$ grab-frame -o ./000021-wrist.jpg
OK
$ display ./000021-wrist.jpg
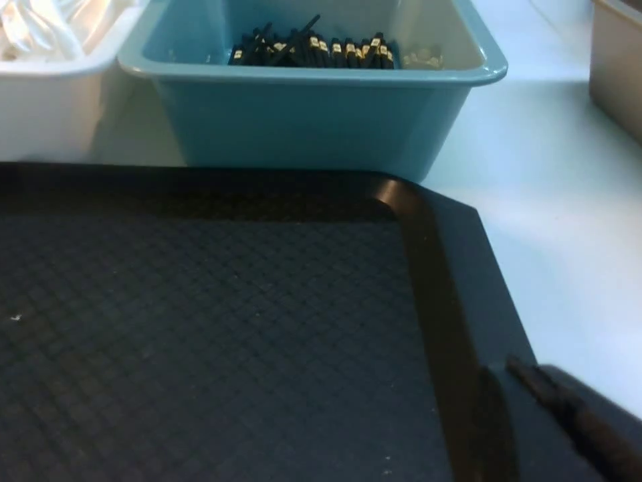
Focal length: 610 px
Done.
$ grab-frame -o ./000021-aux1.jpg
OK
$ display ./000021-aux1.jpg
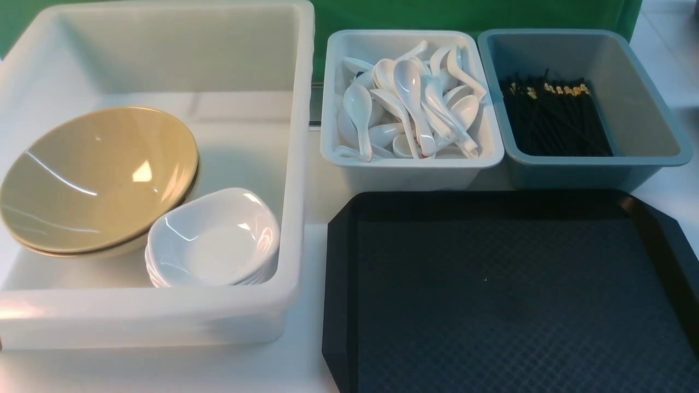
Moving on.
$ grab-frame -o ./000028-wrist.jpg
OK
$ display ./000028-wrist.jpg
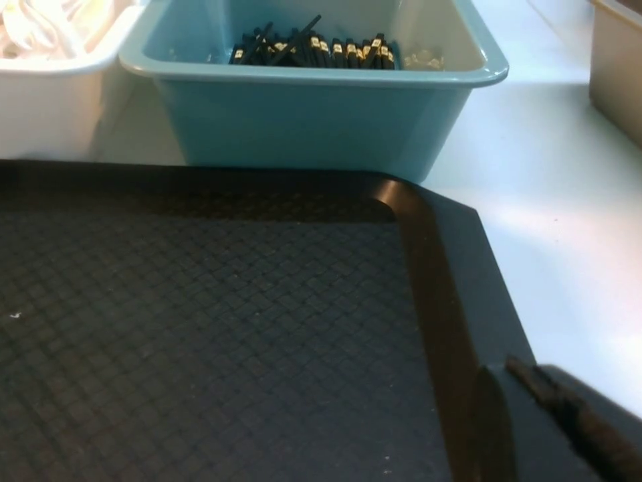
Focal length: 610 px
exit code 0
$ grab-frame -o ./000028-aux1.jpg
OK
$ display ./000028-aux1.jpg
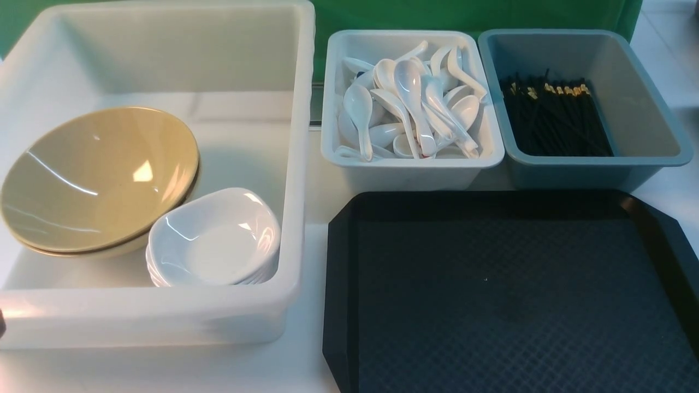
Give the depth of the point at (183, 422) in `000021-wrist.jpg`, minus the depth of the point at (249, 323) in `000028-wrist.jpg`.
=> -47 mm
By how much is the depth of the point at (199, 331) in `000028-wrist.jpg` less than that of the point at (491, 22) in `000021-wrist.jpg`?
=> 413 mm
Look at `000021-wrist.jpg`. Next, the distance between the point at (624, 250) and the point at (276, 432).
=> 251 mm
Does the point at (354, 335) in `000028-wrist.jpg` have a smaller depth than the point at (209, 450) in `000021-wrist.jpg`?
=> no
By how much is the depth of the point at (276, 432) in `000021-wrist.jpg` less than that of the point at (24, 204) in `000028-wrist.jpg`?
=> 124 mm
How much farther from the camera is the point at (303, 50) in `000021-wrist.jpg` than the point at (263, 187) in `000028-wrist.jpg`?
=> 174 mm
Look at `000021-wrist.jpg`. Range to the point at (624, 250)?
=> 378 mm
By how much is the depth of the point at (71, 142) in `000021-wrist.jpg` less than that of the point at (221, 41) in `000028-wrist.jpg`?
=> 195 mm
